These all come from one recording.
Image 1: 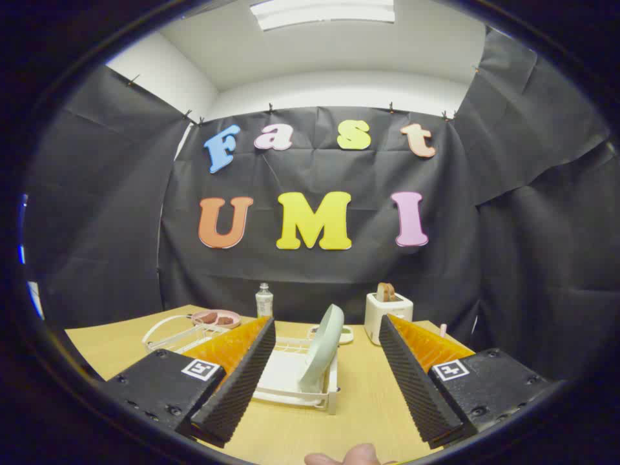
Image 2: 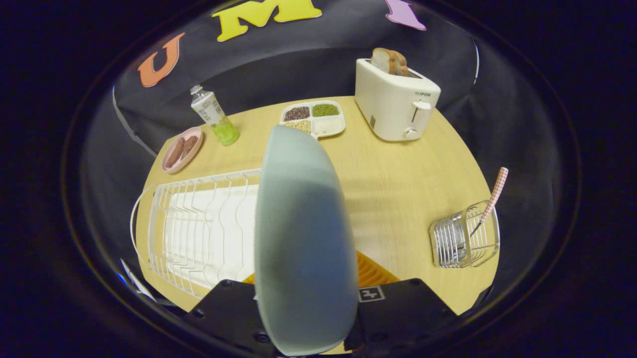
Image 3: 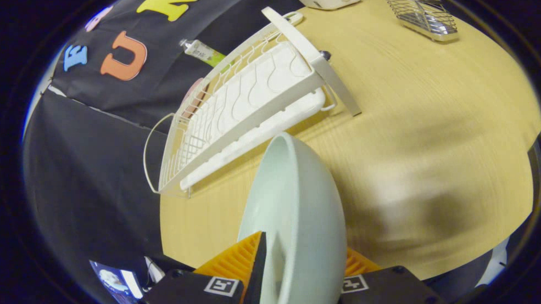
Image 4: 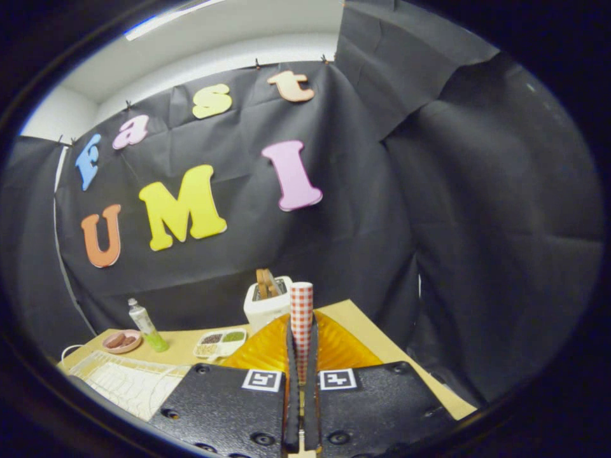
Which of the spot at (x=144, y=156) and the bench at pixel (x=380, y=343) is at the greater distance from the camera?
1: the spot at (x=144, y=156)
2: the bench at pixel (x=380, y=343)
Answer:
1
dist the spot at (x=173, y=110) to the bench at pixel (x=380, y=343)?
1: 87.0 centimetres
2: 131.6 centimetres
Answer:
2
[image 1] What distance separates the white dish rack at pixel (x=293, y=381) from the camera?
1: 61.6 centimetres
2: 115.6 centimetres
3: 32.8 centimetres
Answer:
3
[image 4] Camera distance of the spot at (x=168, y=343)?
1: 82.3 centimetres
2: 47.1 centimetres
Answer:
2
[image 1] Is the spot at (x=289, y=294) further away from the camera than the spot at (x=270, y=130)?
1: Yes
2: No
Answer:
2
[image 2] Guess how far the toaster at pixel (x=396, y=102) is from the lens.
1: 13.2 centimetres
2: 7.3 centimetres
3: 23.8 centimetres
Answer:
3
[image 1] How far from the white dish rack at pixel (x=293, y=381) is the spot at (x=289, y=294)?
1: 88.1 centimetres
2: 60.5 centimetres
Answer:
2
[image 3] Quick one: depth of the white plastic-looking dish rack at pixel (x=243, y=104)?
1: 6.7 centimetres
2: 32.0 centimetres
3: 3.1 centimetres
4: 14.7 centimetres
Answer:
2
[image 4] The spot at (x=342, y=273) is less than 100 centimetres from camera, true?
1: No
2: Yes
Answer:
2
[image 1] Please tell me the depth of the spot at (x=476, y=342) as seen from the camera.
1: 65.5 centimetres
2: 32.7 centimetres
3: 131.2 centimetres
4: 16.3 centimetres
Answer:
1
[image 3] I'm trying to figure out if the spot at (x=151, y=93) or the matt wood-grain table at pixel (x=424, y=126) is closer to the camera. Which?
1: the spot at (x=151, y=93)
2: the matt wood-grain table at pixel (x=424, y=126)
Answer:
2
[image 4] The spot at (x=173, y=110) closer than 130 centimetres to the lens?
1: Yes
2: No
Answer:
1
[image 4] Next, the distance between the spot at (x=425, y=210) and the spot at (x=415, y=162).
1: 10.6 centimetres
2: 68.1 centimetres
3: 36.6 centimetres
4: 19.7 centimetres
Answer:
4
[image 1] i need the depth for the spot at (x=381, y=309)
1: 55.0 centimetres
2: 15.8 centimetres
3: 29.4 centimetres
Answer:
1
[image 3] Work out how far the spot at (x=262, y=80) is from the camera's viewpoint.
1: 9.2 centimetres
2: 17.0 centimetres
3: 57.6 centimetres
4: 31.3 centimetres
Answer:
4
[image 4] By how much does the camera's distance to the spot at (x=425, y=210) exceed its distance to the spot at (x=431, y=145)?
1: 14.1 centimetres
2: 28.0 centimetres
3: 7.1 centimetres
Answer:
1
